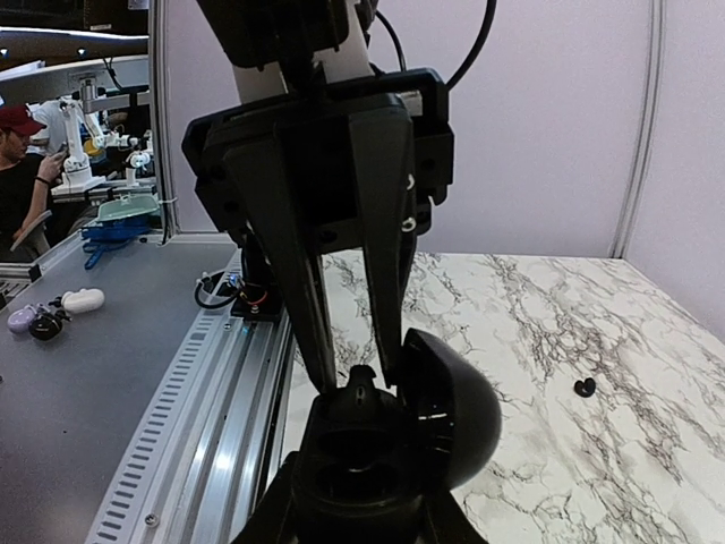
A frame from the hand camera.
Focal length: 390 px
<question>Where along the depth axis is pixel (446, 244), counting from the camera?
A) 473 mm
B) 794 mm</question>
<answer>B)</answer>
<question>Give me the range from the camera to pixel (586, 298).
A) 269 mm
B) 1280 mm
C) 2793 mm
D) 587 mm</question>
<answer>D)</answer>
<question>Okay, how far behind pixel (491, 64) does pixel (141, 154) sit?
A) 204 mm
B) 408 mm</question>
<answer>B)</answer>
<question>Is the distance from the camera to pixel (186, 213) smaller than the distance from the camera to pixel (248, 169)?
A) Yes
B) No</question>
<answer>B)</answer>
<question>What's the z-distance of pixel (342, 122) from the camera?
A) 51 mm
B) 189 mm
C) 122 mm
D) 79 mm</question>
<answer>C)</answer>
